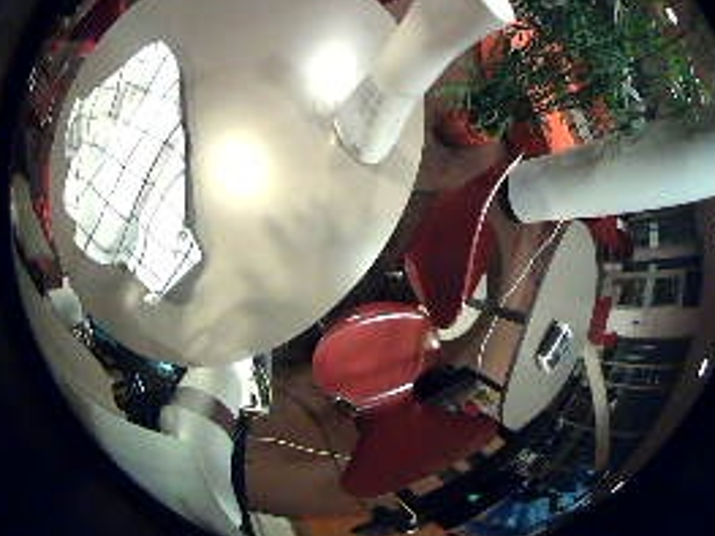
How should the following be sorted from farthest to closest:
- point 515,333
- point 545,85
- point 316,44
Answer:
point 515,333 → point 545,85 → point 316,44

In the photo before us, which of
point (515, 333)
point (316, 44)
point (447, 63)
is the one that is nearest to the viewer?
point (447, 63)

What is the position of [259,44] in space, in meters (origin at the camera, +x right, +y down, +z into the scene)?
(-0.194, -0.355, 0.195)

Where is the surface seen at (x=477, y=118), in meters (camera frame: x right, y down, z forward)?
(0.666, -0.789, 0.801)

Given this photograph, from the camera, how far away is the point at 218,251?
25.9 centimetres

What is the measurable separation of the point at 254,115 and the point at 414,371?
1108 mm

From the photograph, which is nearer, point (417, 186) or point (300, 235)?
point (300, 235)

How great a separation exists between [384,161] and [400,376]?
960 mm

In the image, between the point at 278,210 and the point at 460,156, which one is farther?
the point at 460,156

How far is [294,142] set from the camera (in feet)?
0.834

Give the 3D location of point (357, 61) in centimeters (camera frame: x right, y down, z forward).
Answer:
(-1.3, -35.9, 24.2)

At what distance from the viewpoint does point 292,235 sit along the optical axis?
0.920 feet

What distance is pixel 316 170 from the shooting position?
0.270 m

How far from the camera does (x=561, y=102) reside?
447 mm

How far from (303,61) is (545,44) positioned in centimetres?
111.0

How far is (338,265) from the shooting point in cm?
30.5

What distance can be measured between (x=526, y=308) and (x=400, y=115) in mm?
3124

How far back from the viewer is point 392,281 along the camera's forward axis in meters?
1.268

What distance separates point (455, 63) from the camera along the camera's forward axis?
1089 mm

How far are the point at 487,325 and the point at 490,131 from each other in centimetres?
224.5

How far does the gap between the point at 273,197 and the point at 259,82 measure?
7.49 inches

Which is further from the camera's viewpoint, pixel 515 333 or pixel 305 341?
pixel 515 333

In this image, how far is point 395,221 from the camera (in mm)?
315
